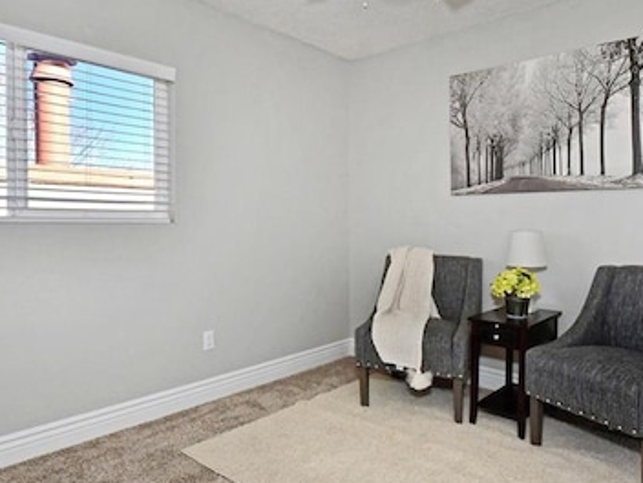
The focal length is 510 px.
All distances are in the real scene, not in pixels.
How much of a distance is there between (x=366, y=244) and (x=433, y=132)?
1.07m

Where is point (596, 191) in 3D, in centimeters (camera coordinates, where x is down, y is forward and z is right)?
(-30, 303, 164)

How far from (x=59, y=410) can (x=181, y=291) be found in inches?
35.0

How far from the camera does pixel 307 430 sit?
112 inches

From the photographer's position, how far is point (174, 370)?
314 centimetres

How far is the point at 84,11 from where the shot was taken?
105 inches

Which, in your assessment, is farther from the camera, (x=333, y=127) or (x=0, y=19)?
(x=333, y=127)

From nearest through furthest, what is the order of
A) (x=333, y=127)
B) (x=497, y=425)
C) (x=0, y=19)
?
1. (x=0, y=19)
2. (x=497, y=425)
3. (x=333, y=127)

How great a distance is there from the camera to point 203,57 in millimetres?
3225

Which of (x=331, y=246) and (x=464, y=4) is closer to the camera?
(x=464, y=4)

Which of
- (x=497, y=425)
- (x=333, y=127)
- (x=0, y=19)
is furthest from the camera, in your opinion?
(x=333, y=127)

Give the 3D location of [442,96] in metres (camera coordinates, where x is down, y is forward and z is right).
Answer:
(-1.07, 3.72, 0.89)

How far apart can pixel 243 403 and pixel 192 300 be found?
0.72 metres

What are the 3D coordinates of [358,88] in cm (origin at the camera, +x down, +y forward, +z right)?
(-128, 425, 31)

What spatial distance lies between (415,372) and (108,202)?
2.02m

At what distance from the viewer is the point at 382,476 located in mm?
2350

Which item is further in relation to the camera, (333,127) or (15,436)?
(333,127)

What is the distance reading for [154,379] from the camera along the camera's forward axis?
3.04 m

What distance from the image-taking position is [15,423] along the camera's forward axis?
250 centimetres

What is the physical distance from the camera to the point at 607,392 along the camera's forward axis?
223 cm

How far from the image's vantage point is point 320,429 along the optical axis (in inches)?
113

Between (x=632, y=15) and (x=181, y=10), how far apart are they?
264 cm

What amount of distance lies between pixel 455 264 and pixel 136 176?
2.08 m
